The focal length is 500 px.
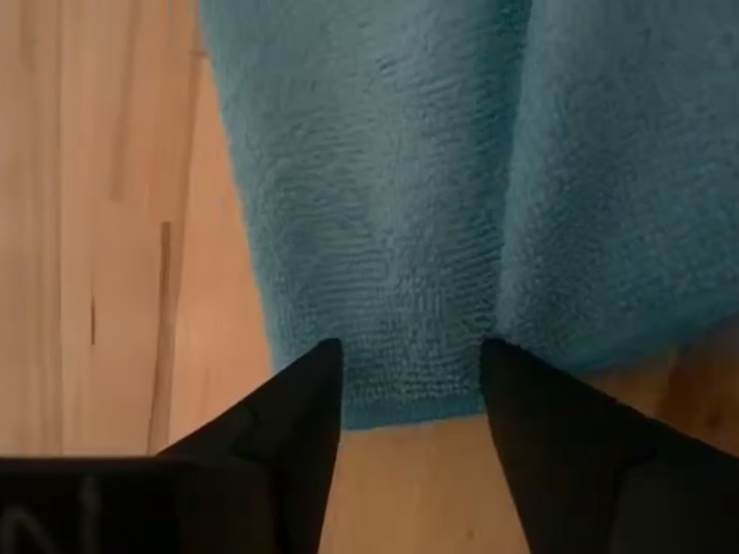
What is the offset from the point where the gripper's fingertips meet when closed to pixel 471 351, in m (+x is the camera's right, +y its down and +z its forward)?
(0.011, -0.003, 0.002)

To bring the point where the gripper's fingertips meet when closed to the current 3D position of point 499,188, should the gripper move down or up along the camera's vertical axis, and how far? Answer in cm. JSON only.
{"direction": "up", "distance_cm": 3.8}

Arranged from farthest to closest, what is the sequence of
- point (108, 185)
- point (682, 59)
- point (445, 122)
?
point (108, 185), point (445, 122), point (682, 59)

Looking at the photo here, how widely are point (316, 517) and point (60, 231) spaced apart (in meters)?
0.167

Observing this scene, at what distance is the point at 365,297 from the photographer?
0.389 feet

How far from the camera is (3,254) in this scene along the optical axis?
0.219 metres

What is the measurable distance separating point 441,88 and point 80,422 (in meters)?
0.203

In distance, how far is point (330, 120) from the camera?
11.5cm

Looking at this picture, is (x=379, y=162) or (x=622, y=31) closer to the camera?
(x=622, y=31)

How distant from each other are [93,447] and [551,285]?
7.97 inches

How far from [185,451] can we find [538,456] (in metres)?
0.054

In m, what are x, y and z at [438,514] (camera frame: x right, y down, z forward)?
(0.018, 0.063, 0.131)

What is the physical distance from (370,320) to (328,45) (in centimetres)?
6.3

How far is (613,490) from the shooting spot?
2.36 inches

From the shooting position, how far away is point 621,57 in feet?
0.275

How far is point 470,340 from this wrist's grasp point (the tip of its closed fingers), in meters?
0.012

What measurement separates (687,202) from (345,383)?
0.082 metres

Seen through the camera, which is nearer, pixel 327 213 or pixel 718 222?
pixel 718 222

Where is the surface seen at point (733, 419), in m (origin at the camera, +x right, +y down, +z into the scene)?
(0.068, 0.027, 0.091)

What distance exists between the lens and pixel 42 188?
194 mm

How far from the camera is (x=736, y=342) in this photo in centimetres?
8.9

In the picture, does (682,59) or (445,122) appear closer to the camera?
(682,59)

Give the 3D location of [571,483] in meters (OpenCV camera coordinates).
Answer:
(0.029, 0.029, 0.070)

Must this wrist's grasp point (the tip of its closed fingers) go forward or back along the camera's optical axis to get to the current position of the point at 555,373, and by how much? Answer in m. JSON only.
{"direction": "back", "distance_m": 0.023}

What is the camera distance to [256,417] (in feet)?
0.227

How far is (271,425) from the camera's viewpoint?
6.7 centimetres

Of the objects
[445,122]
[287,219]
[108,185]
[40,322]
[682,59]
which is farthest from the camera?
[40,322]
